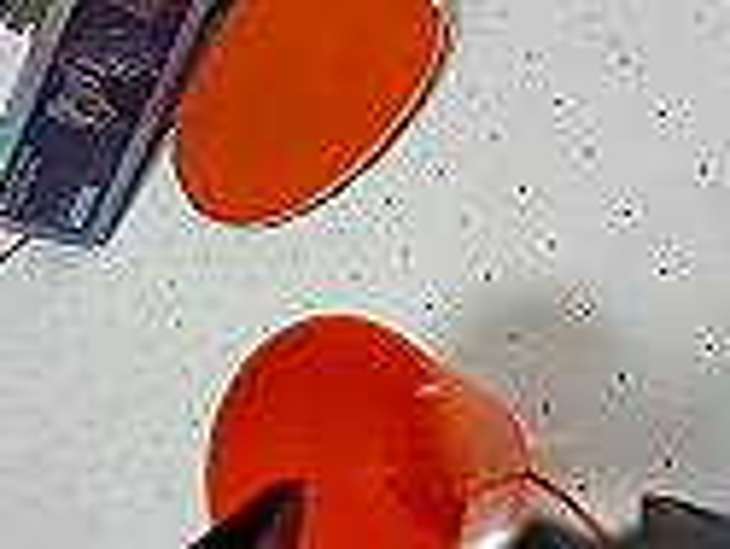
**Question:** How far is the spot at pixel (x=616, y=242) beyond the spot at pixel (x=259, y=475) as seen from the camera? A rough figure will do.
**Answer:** 23 mm

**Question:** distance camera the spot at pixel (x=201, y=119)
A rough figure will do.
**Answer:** 305 mm

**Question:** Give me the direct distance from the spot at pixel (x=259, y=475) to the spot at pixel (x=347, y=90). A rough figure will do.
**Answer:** 176 mm

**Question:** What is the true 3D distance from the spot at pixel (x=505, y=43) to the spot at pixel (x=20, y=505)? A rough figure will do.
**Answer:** 361 mm

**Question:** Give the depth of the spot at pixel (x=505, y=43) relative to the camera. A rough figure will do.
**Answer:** 220 mm

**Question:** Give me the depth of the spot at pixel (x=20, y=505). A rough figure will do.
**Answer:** 315 mm

